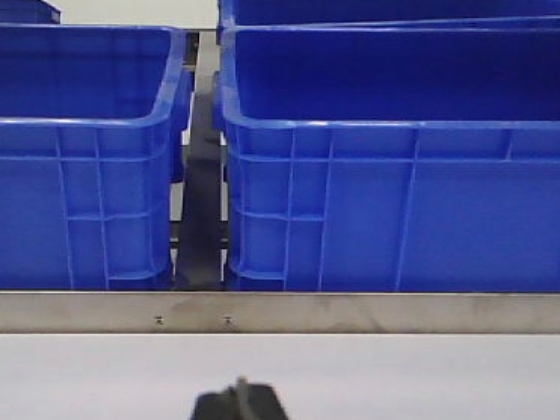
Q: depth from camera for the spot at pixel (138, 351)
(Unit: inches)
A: 22.5
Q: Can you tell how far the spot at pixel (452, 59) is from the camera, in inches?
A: 33.5
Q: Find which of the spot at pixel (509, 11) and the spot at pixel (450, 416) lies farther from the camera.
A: spot at pixel (509, 11)
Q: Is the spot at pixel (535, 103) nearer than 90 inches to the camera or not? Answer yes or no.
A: yes
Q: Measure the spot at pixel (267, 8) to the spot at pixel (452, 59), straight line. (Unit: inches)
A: 14.3
